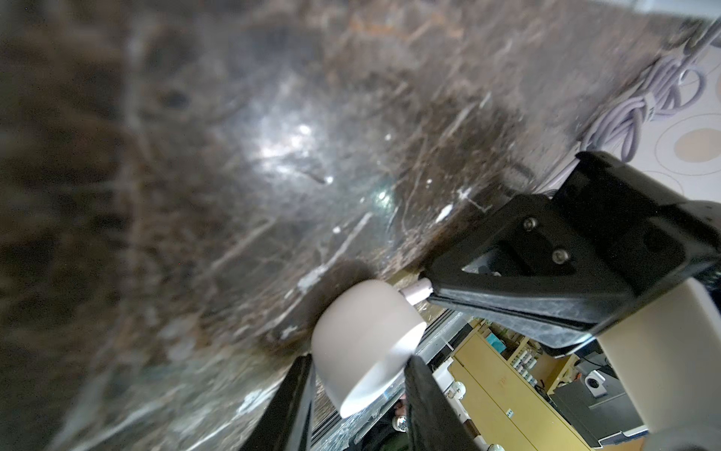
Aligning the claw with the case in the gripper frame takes 1 millimeter right and 24 millimeters up.
